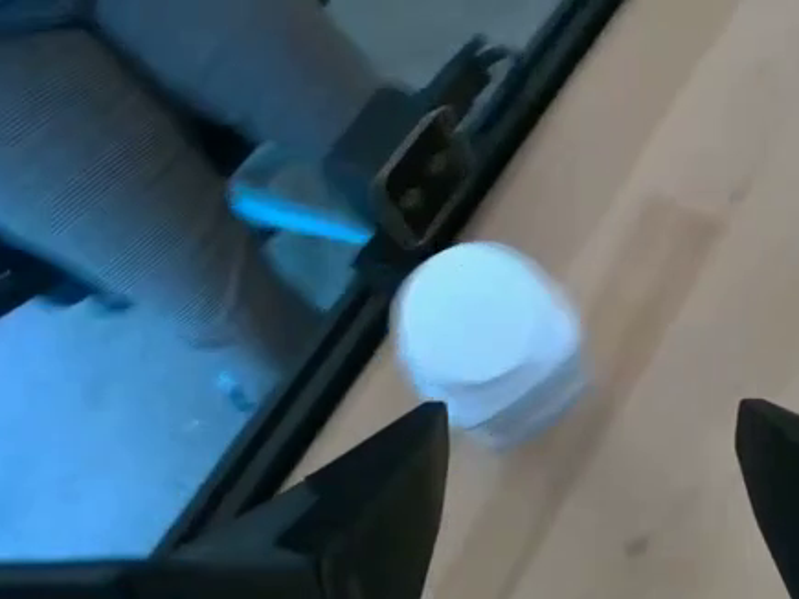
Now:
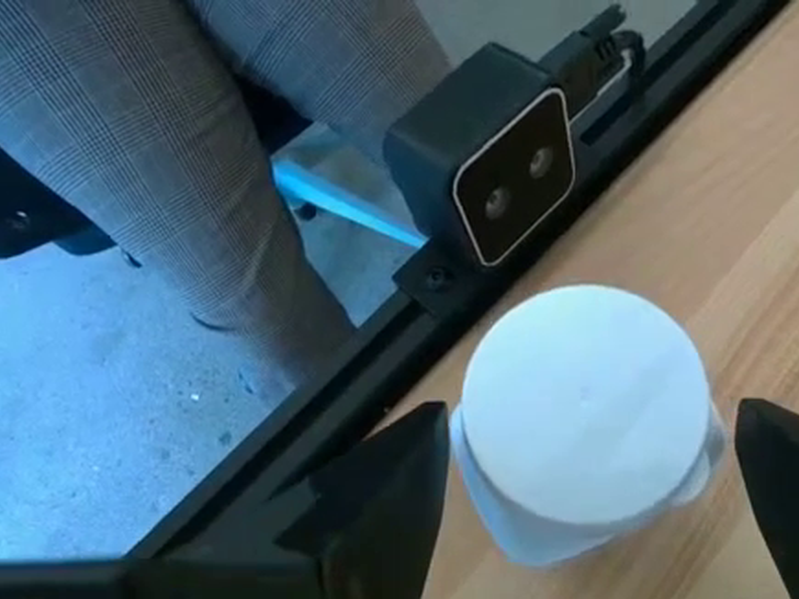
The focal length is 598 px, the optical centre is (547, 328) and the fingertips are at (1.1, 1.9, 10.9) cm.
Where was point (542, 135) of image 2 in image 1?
[434, 143]
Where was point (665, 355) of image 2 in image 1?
[523, 291]
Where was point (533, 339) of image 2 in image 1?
[440, 293]
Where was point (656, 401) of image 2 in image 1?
[527, 323]
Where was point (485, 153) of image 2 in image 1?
[400, 162]
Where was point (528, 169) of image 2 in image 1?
[429, 171]
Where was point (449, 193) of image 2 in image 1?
[378, 196]
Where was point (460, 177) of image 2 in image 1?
[386, 182]
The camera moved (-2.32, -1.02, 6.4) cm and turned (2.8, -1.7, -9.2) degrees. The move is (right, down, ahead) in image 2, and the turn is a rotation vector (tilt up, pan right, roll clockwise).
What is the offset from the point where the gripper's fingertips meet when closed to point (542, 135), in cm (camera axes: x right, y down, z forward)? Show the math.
Same point in image 1: (434, 143)
Lens distortion: small
With the camera's turn undone = (434, 143) rotated by (-2.8, 1.7, 9.2) degrees = (482, 161)
Parallax in x = 482 − 542 = -60 px
Pixels from centre = 482 − 547 = -65 px
Depth = (focal length × move right − pixels from centre × move ahead) ÷ parallax = (598 × (-2.32) − (-65) × 6.4) ÷ (-60) = (-1387.36 − (-416)) ÷ (-60) = -971.36 ÷ (-60) = 16.2 cm
Right of the camera = (x − centre x) × depth ÷ focal length = (542 − 547) × 16.2 ÷ 598 = -0.1 cm
Down from the camera = (y − centre y) × depth ÷ focal length = (135 − 328) × 16.2 ÷ 598 = -5.2 cm
From the fingertips = (right, down, depth) − fingertips = (-0.1, -5.2, 16.2) − (1.1, 1.9, 10.9) = (-1.2, -7.1, 5.3) cm
If I closed now, would that point be between the fingertips? no
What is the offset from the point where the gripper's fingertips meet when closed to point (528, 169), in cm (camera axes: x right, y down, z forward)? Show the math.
Same point in image 1: (429, 171)
Lens distortion: small
With the camera's turn undone = (429, 171) rotated by (-2.8, 1.7, 9.2) degrees = (472, 187)
Parallax in x = 472 − 528 = -56 px
Pixels from centre = 472 − 547 = -75 px
Depth = (focal length × move right − pixels from centre × move ahead) ÷ parallax = (598 × (-2.32) − (-75) × 6.4) ÷ (-56) = (-1387.36 − (-480)) ÷ (-56) = -907.36 ÷ (-56) = 16.2 cm
Right of the camera = (x − centre x) × depth ÷ focal length = (528 − 547) × 16.2 ÷ 598 = -0.5 cm
Down from the camera = (y − centre y) × depth ÷ focal length = (169 − 328) × 16.2 ÷ 598 = -4.3 cm
From the fingertips = (right, down, depth) − fingertips = (-0.5, -4.3, 16.2) − (1.1, 1.9, 10.9) = (-1.6, -6.2, 5.3) cm
If I closed now, would that point be between the fingertips? no
